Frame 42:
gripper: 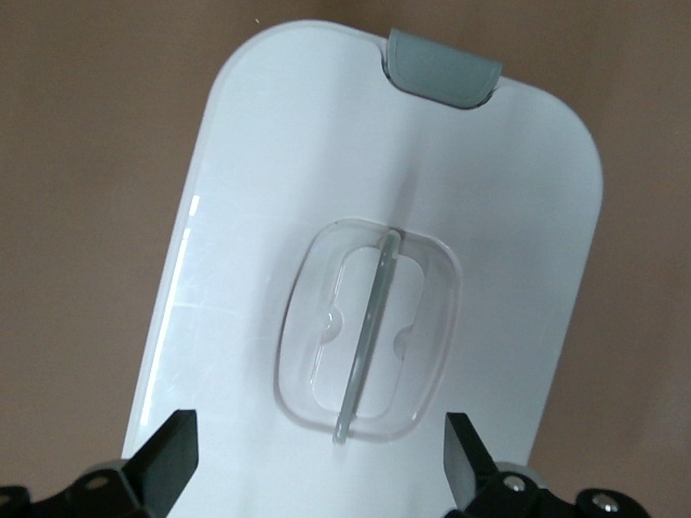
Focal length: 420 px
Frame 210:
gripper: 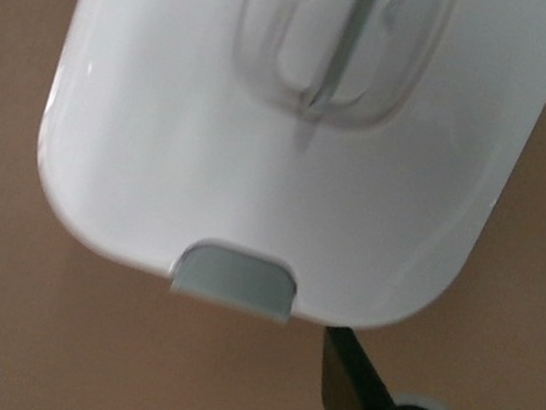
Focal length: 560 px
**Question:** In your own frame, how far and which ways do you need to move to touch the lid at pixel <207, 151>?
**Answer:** Travel 0.015 m right, 0.042 m up and 0.115 m forward.

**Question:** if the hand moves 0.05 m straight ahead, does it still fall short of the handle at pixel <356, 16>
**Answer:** yep

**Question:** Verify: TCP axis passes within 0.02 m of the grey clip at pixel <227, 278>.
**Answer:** nope

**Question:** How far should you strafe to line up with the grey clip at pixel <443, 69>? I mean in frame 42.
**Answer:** It's 0.062 m right.

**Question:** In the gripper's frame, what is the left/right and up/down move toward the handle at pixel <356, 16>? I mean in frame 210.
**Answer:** The offset is 0.087 m right and 0.107 m up.

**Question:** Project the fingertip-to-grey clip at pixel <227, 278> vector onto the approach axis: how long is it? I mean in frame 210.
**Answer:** Close to 0.123 m.

